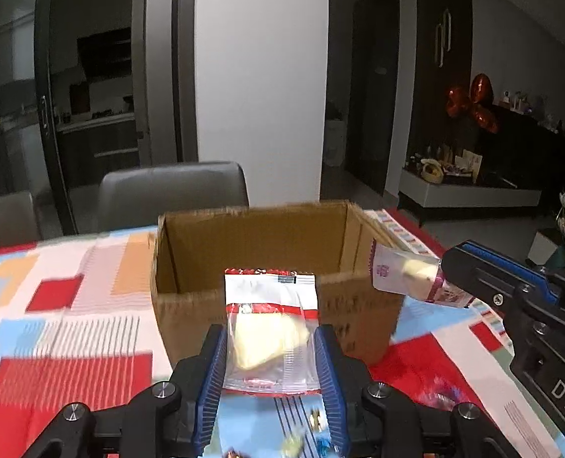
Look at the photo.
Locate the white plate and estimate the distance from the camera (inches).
No white plate in view.
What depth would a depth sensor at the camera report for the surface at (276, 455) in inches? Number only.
9.0
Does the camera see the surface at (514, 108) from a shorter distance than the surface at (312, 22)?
No.
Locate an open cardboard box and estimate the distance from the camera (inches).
(274, 235), 14.7 inches
